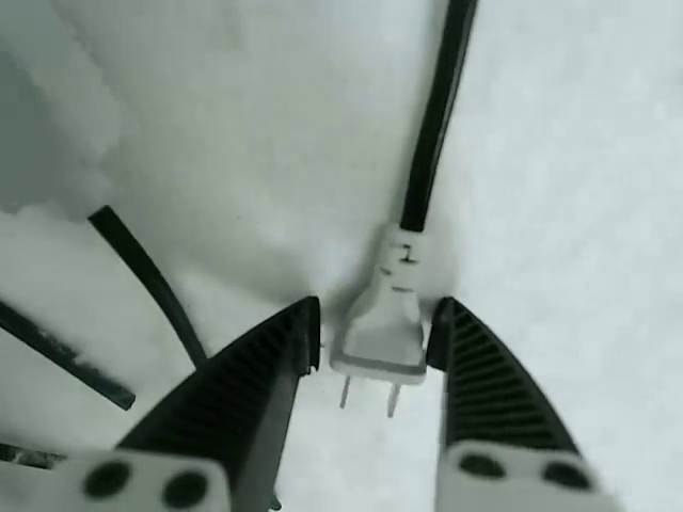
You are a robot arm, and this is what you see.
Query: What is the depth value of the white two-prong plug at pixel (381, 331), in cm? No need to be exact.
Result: 11
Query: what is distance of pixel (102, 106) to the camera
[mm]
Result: 91
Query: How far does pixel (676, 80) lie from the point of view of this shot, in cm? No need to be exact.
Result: 8
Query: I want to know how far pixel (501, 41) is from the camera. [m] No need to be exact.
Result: 0.08
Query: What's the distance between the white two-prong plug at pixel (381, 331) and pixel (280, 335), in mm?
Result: 23
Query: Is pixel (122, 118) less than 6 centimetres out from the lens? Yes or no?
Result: no
